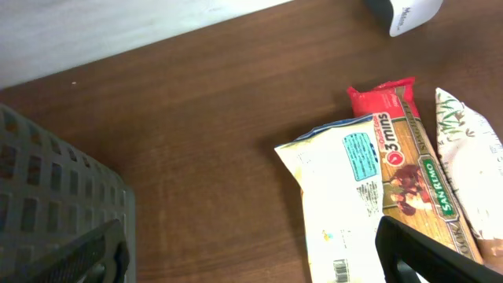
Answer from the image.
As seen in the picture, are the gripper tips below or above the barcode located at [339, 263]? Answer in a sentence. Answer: The gripper tips appear above the barcode located at [339, 263] in the picture.
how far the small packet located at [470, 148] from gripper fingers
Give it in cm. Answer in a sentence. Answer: Measured from the fingertips, the small packet located at [470, 148] is 33.2 centimetres away.
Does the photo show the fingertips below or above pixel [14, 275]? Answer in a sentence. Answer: In the photo, the fingertips are above pixel [14, 275].
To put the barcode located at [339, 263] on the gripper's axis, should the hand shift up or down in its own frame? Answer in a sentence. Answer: For pointing at the barcode located at [339, 263], the required vertical shift in the end effector's frame is down.
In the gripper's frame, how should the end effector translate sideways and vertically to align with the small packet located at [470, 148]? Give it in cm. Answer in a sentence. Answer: To line the gripper up with the small packet located at [470, 148] in its own frame, it should move 25.9 centimetres to the right and 6.6 centimetres down.
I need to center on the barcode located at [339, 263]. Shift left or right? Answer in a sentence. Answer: For alignment with the barcode located at [339, 263], the direction of travel is right.
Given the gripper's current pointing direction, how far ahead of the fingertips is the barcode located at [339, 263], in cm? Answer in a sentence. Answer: For the fingertips to be even with the barcode located at [339, 263], the arm must advance 13.9 centimetres.
